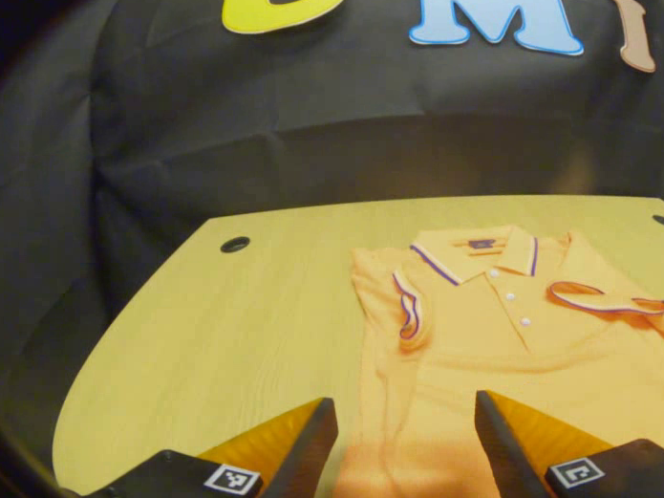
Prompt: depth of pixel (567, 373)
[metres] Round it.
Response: It's roughly 0.18 metres from the lens.

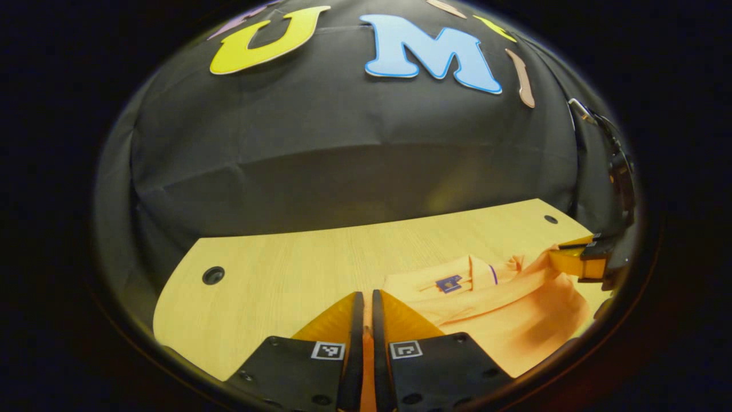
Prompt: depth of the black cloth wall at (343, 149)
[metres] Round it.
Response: It's roughly 0.33 metres from the lens.

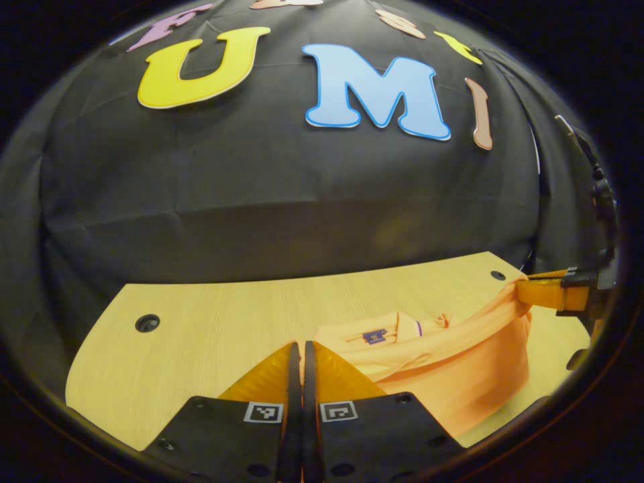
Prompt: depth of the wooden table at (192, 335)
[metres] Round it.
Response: It's roughly 0.28 metres from the lens.

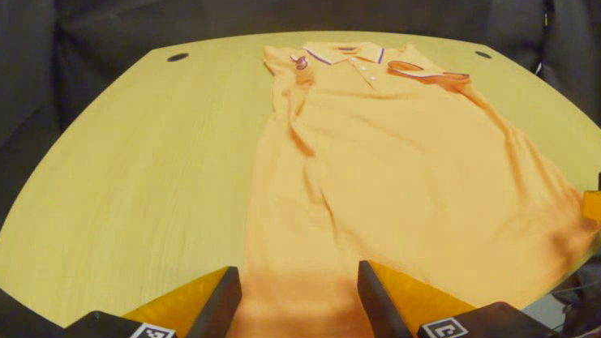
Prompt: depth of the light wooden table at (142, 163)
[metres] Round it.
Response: It's roughly 0.26 metres from the lens.

